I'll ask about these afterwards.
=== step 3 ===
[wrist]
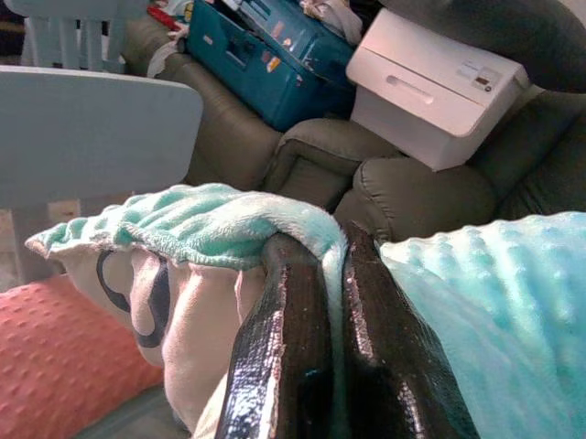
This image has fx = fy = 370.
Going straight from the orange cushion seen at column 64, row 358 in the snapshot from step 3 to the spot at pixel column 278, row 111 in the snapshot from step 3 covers 31.3 inches.
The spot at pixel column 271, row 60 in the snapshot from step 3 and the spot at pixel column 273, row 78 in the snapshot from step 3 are 2.0 inches apart.
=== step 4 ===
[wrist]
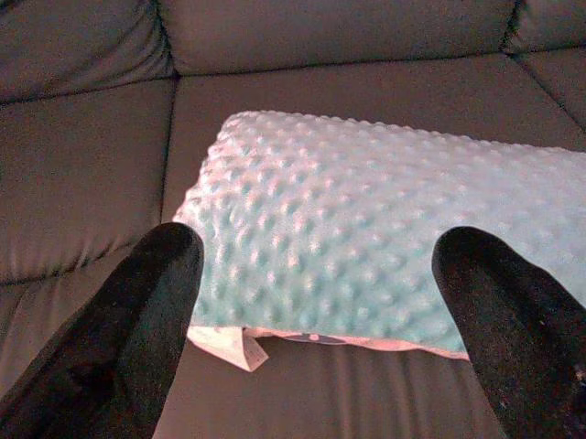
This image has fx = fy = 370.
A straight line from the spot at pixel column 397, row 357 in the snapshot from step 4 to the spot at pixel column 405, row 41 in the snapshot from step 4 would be 17.8 inches long.
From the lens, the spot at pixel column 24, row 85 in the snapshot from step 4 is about 19.5 inches away.
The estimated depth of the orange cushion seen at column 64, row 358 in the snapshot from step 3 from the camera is 19.8 inches.
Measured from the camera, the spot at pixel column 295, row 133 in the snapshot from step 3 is 38.6 inches away.
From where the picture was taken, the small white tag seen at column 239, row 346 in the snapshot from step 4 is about 11.3 inches away.
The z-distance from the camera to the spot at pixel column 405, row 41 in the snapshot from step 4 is 21.6 inches.
